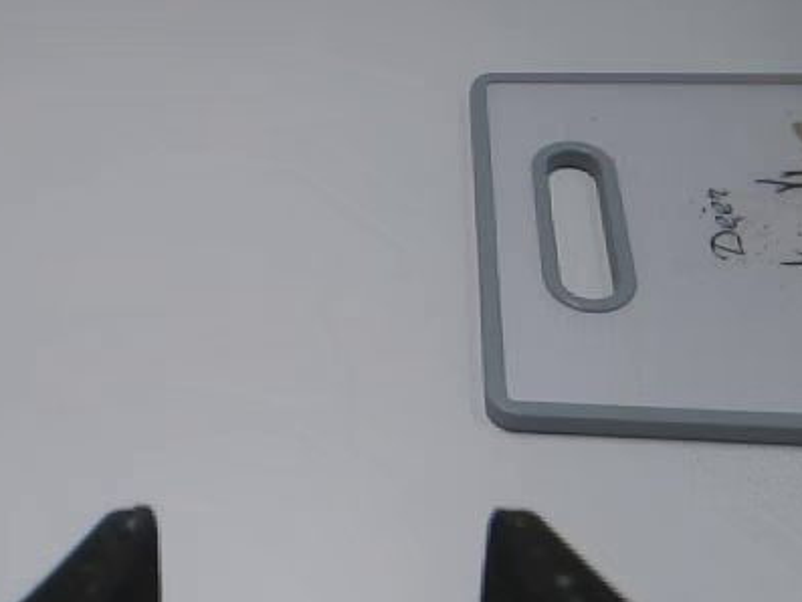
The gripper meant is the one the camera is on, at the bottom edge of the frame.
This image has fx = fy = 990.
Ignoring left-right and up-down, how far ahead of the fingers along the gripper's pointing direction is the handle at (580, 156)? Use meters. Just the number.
0.387

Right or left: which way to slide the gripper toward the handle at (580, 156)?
right

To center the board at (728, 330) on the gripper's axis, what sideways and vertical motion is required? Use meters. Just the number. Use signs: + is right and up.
(0.175, -0.078)

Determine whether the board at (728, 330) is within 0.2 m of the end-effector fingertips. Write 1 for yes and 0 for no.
0

